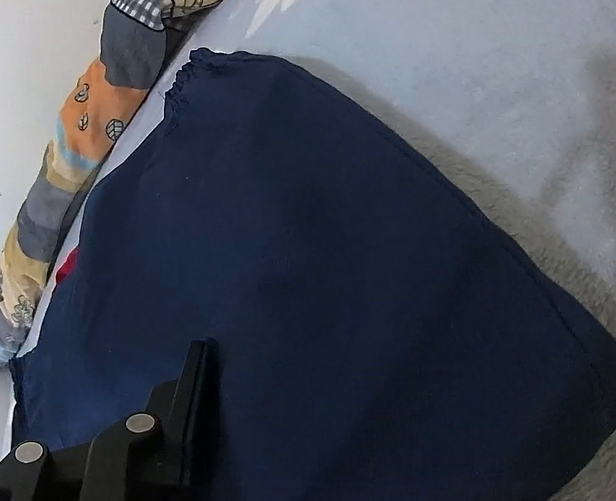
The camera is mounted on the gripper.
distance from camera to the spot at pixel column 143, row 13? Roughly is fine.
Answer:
43 cm
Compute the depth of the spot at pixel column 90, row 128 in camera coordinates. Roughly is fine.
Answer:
55 cm
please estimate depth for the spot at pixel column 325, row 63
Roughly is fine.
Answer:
18 cm
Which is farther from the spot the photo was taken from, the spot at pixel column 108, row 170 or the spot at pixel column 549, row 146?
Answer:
the spot at pixel column 108, row 170
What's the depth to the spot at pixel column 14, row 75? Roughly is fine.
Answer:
80 cm
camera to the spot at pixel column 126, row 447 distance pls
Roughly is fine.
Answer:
6 cm
